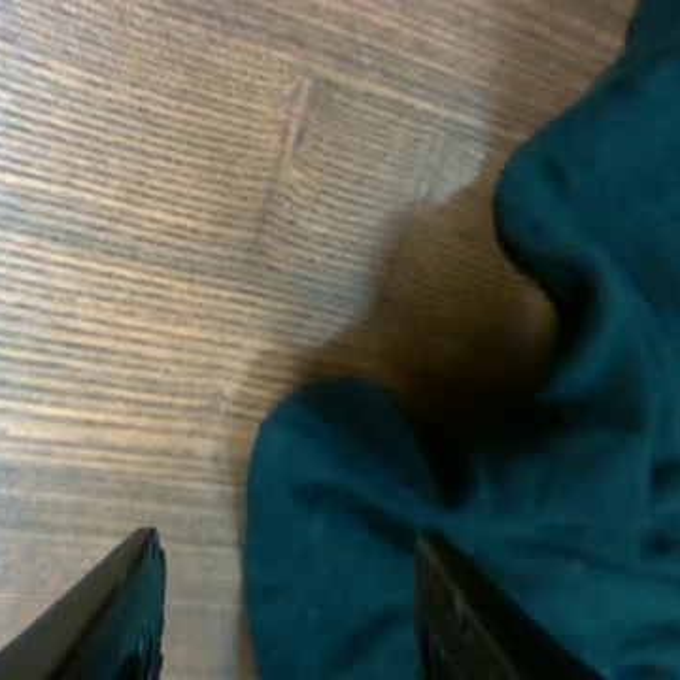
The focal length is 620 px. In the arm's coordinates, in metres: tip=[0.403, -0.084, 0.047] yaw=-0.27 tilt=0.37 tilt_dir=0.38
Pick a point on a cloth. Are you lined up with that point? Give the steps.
Cloth: pixel (667, 503)
Going straight down, the gripper lands at: (217, 424)
Error right in the picture ≈ 0.142 m
Error up in the picture ≈ -0.040 m
Picture right, in the arm's axes = (cos(yaw), sin(yaw)) = (cos(-0.27), sin(-0.27)) = (0.964, -0.267)
Picture up, in the arm's axes = (-sin(yaw), cos(yaw)) = (0.267, 0.964)
Move = error right · picture right + error up · picture up = 0.142 · (0.964, -0.267) + (-0.040) · (0.267, 0.964) = (0.126, -0.076) m
New position = tip + move = (0.403, -0.084) + (0.126, -0.076) = (0.529, -0.160) m
Length of the move = √(0.126² + (-0.076)²) = 0.147 m
Lined up (within 0.02 m)? 0.147 ≥ 0.02, so no
